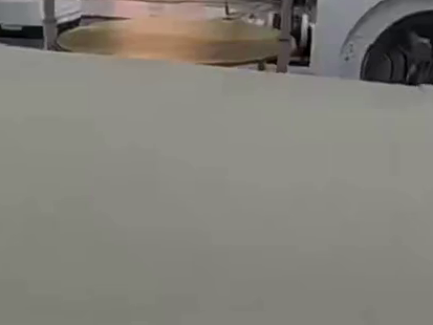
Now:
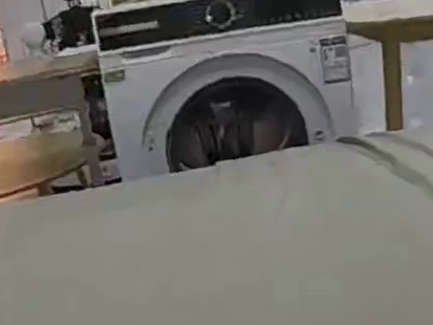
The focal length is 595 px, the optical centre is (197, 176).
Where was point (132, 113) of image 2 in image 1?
[338, 20]
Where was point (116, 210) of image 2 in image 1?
[313, 99]
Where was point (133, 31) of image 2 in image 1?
out of view
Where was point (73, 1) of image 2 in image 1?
out of view
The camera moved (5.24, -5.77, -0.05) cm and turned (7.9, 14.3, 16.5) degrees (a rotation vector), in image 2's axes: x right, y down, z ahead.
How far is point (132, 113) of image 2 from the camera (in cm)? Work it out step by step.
Match in image 1: (338, 20)
Lens distortion: too large to triangulate
Depth ≈ 137.3 cm
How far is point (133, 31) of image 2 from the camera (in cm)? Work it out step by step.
Match in image 1: out of view, so can't triangulate
Depth ≈ 131.6 cm
